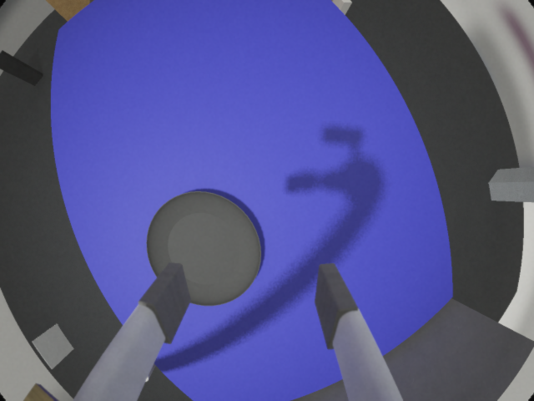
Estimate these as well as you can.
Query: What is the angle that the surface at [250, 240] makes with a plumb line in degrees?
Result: 64
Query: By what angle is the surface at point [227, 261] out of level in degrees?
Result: 0
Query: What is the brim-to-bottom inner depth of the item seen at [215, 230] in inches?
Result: 0.7
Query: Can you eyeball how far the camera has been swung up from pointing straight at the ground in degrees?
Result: 5
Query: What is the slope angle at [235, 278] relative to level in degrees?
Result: 20
